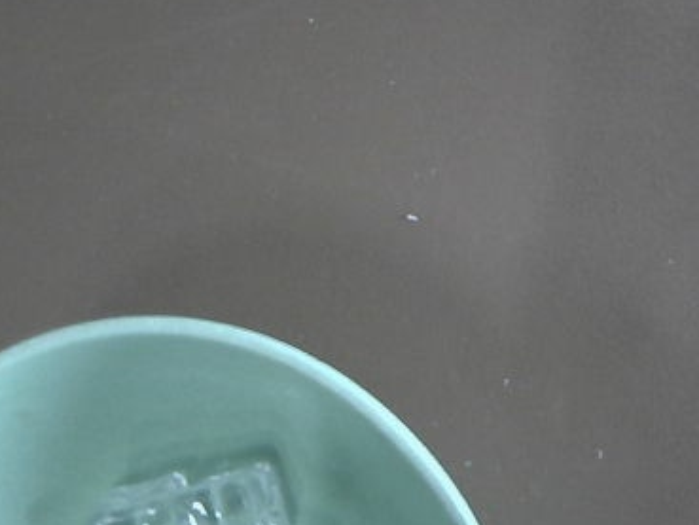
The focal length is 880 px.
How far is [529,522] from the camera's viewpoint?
0.649 ft

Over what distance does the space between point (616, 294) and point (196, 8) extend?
0.443ft

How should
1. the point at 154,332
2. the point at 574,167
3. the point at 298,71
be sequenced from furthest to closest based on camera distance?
1. the point at 298,71
2. the point at 574,167
3. the point at 154,332

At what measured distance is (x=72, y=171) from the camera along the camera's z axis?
0.243 metres

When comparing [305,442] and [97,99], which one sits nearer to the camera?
[305,442]

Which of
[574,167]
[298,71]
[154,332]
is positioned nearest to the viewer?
[154,332]

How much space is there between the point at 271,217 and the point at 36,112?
0.248 feet

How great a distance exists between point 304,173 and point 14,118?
0.086 meters

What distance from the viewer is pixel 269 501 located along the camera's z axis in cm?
19.7

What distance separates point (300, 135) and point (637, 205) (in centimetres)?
8.7

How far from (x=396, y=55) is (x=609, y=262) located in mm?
75

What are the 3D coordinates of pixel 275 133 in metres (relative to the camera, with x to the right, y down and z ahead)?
(-0.019, -0.033, 0.229)

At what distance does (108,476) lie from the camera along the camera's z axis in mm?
191

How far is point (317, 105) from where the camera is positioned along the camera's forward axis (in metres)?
0.227

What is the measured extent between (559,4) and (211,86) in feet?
0.307

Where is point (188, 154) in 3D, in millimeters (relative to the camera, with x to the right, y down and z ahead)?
(-42, -28, 235)

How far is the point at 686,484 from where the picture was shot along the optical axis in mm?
190

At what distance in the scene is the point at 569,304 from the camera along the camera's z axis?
0.664 feet

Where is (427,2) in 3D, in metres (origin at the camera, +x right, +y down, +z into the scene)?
(0.020, -0.067, 0.223)

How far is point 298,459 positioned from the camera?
0.650 ft

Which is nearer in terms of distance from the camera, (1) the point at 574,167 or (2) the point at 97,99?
(1) the point at 574,167

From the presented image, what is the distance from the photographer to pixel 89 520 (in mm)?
192

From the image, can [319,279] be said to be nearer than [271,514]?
No
